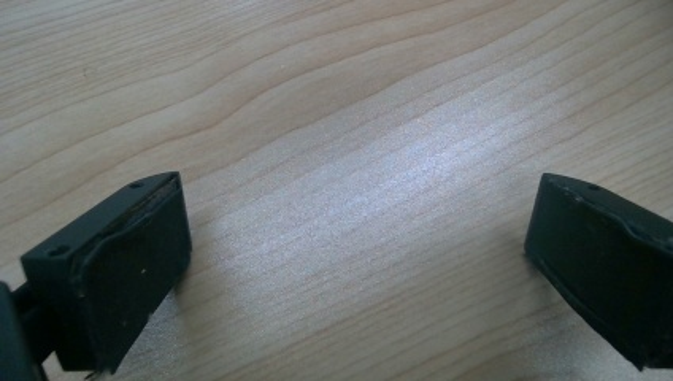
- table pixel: (x=334, y=119)
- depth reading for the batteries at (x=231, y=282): not found
